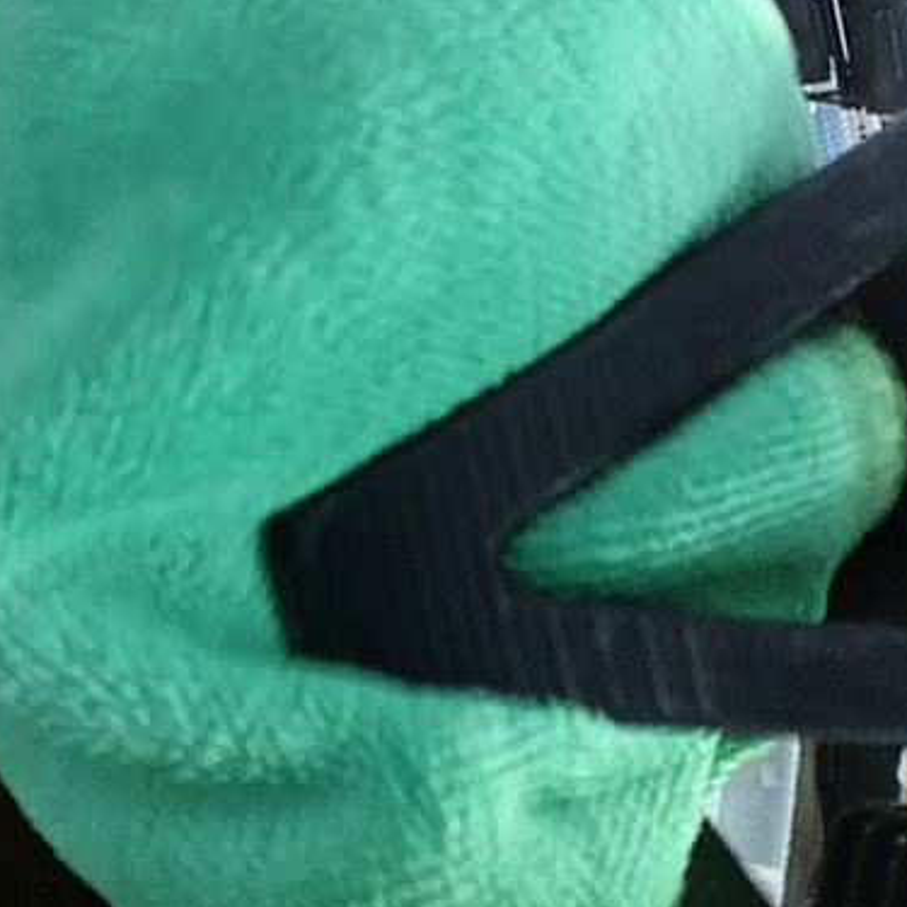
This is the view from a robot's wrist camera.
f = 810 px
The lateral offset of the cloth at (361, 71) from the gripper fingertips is 0.3 inches to the left.
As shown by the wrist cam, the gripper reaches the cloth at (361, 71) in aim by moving up.
